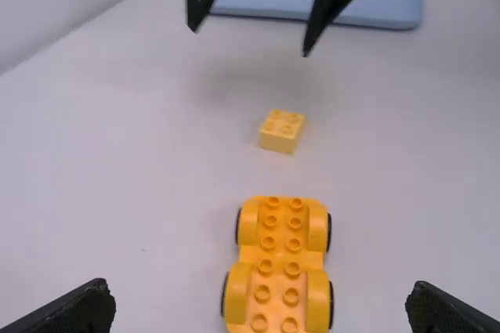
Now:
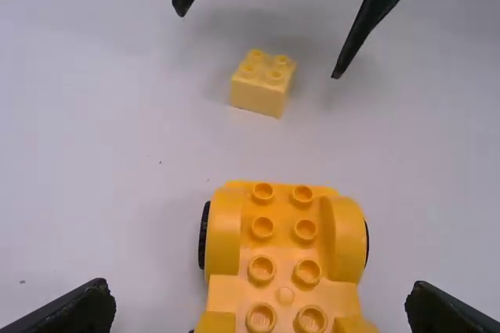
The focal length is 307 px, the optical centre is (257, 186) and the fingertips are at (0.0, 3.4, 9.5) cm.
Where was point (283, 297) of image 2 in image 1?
[279, 257]
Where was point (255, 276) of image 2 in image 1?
[264, 246]
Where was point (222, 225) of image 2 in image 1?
[247, 219]
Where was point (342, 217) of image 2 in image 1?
[314, 216]
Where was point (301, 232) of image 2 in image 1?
[292, 224]
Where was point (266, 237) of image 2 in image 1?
[272, 226]
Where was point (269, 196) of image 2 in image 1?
[276, 204]
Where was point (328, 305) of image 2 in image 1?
[304, 262]
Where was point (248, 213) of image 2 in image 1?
[263, 213]
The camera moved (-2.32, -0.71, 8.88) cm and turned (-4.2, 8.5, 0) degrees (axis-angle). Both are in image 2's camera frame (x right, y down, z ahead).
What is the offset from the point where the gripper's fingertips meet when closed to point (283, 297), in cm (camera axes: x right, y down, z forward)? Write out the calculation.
Same point in image 1: (279, 257)
Lens distortion: small
Corrected for the turn = (279, 257) rotated by (4.2, -8.5, 0) degrees = (233, 234)
Disparity in y = 234 - 297 = -63 px
Pixels from centre = 234 - 186 = 48 px
Depth = (focal length × move down - pixels from centre × move ahead) / disparity = (307 × (-0.71) - 48 × 8.88) / (-63) = (-217.97 - 426.24) / (-63) = -644.21 / (-63) = 10.2 cm
Right of the camera = (x - centre x) × depth / focal length = (283 - 257) × 10.2 / 307 = 0.9 cm
Down from the camera = (y - centre y) × depth / focal length = (297 - 186) × 10.2 / 307 = 3.7 cm
Offset = (right, down, depth) - fingertips = (0.9, 3.7, 10.2) - (0.0, 3.4, 9.5) = (0.9, 0.3, 0.7) cm
Between the fingers? maybe
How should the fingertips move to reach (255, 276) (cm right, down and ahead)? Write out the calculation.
Same point in image 1: (264, 246)
Lens distortion: small
Corrected for the turn = (264, 246) rotated by (4.2, -8.5, 0) degrees = (218, 223)
Disparity in y = 223 - 276 = -53 px
Pixels from centre = 223 - 186 = 37 px
Depth = (focal length × move down - pixels from centre × move ahead) / disparity = (307 × (-0.71) - 37 × 8.88) / (-53) = (-217.97 - 328.56) / (-53) = -546.53 / (-53) = 10.3 cm
Right of the camera = (x - centre x) × depth / focal length = (255 - 257) × 10.3 / 307 = -0.1 cm
Down from the camera = (y - centre y) × depth / focal length = (276 - 186) × 10.3 / 307 = 3.0 cm
Offset = (right, down, depth) - fingertips = (-0.1, 3.0, 10.3) - (0.0, 3.4, 9.5) = (-0.1, -0.4, 0.8) cm
Between the fingers? maybe
